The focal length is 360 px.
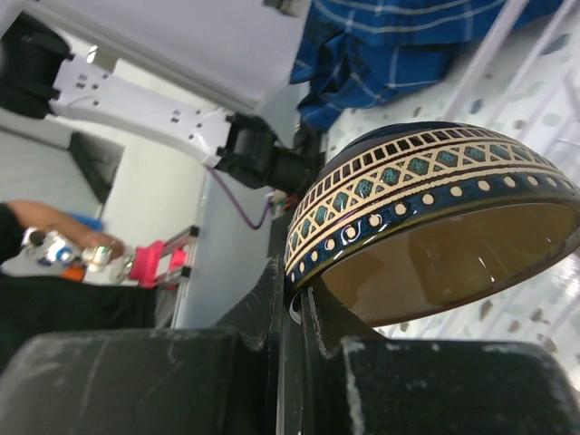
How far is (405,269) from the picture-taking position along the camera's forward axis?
0.608ft

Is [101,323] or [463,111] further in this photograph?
[101,323]

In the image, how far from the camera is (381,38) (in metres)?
0.312

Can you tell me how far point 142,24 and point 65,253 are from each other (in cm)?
56.4

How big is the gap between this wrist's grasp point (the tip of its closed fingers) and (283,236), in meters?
0.414

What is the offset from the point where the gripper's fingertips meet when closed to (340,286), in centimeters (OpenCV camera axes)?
(2.2, 1.3, 2.3)

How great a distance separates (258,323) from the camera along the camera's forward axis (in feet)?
0.266

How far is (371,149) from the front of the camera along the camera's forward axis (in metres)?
0.115

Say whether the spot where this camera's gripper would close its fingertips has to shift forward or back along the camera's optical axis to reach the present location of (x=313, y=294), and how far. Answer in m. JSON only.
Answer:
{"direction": "back", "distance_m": 0.047}

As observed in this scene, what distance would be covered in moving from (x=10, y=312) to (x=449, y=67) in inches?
38.50

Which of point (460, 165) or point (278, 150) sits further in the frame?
point (278, 150)

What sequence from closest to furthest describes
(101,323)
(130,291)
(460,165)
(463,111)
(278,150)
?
(460,165) → (463,111) → (278,150) → (101,323) → (130,291)

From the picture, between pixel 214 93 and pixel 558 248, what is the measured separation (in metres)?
0.756

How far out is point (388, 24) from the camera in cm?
30.0

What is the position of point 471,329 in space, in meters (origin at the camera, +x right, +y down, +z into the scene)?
(0.141, 0.086, 0.286)

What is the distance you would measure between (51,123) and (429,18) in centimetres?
242.2

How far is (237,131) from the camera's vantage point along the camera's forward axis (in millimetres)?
469

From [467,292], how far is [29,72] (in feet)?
1.494

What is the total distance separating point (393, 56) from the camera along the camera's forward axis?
365 mm

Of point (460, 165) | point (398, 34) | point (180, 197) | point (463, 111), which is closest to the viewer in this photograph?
point (460, 165)

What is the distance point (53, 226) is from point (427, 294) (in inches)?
39.46

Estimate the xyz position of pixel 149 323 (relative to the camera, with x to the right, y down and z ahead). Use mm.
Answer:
(-420, 286, 1006)

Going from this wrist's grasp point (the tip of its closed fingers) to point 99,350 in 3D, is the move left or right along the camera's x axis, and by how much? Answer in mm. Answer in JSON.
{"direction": "left", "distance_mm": 17}

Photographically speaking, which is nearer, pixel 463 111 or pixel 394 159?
pixel 394 159

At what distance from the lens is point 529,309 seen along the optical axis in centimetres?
25.5

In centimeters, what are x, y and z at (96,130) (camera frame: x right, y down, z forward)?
(-122.9, -57.0, 216.3)

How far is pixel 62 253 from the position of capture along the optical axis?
0.862m
